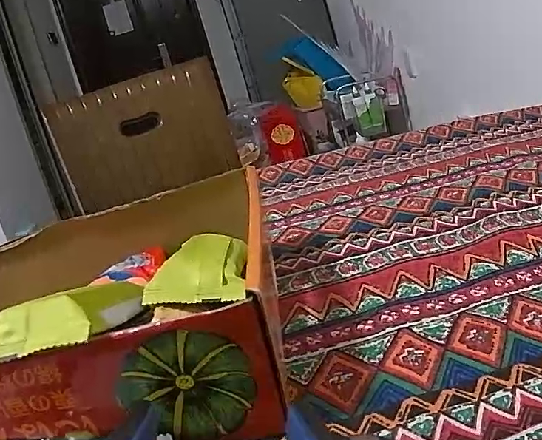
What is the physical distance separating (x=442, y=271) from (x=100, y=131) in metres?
0.993

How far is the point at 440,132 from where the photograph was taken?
65.9 cm

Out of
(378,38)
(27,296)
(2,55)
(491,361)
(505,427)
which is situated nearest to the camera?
(505,427)

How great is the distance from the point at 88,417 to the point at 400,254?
0.770ft

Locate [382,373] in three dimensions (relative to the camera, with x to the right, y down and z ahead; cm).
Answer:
(5.5, 7.3, 25.4)

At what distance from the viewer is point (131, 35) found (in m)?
4.598

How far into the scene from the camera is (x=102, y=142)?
1.170 m

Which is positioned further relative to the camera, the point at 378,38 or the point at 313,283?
the point at 378,38

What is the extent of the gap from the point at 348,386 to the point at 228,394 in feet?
0.213

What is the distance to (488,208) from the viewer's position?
407 mm

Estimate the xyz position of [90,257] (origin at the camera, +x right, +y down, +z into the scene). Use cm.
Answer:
(-14.8, 3.0, 43.6)

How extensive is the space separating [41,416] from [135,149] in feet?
3.335

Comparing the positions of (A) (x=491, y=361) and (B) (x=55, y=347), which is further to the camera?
(A) (x=491, y=361)

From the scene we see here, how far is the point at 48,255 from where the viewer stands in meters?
0.434

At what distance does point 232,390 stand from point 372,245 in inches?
8.39

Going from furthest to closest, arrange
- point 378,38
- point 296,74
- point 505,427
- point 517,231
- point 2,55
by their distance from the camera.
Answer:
point 2,55 → point 296,74 → point 378,38 → point 517,231 → point 505,427

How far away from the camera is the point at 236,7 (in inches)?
113.98

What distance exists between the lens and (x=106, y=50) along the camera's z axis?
15.150 feet

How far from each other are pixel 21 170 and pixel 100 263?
120.46 inches

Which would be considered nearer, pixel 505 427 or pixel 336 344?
pixel 505 427

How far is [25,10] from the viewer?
3.768 metres

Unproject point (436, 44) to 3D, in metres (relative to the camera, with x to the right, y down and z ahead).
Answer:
(0.498, -0.532, 1.542)

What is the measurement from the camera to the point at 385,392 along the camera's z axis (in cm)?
23.9
